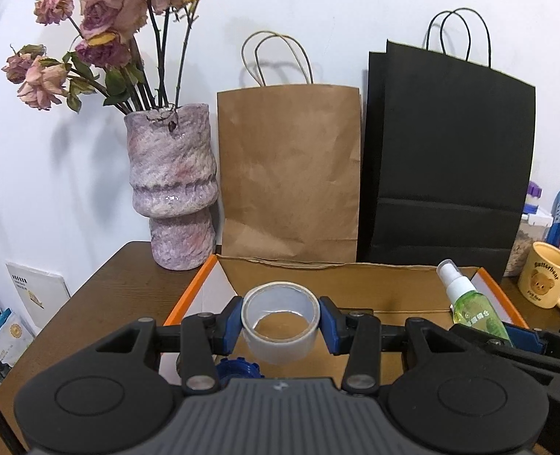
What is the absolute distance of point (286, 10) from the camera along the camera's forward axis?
0.329 meters

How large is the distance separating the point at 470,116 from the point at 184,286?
1.502 ft

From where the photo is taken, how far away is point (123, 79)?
28.7 centimetres

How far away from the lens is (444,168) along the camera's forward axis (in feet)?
0.983

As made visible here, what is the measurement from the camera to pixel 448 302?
0.298 meters

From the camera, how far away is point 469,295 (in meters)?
0.155

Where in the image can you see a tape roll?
(279,326)

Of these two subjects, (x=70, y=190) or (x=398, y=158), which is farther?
(x=70, y=190)

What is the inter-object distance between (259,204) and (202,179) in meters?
0.091

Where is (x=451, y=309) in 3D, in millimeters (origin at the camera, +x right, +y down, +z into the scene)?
(229, 108, 300)

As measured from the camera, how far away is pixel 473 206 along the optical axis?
311 millimetres

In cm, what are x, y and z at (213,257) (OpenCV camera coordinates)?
(-7.5, 3.3, 30.2)

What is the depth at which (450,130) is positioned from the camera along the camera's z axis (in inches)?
11.05

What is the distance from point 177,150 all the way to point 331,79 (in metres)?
0.251

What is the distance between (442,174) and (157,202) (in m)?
0.377

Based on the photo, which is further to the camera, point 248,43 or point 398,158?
point 248,43

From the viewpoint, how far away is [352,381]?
5.9 cm

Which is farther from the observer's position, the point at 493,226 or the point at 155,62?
the point at 155,62
